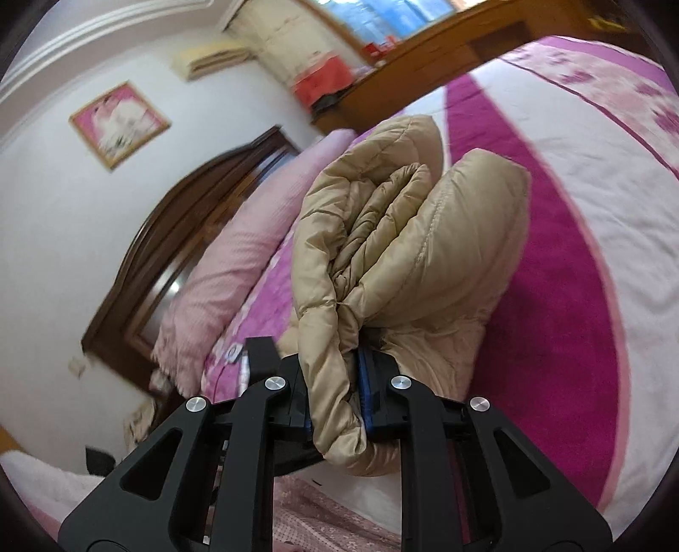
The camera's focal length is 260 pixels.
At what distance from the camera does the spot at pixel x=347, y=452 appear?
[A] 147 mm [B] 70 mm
B
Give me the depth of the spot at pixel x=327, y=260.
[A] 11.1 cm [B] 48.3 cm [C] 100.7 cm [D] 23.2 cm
A
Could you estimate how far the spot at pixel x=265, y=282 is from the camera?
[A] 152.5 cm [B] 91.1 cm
B
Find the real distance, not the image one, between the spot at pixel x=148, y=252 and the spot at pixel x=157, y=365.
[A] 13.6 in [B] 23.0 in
B
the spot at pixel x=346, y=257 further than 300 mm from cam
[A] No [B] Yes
A
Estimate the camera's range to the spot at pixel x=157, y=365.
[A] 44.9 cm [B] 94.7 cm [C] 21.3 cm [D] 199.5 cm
B
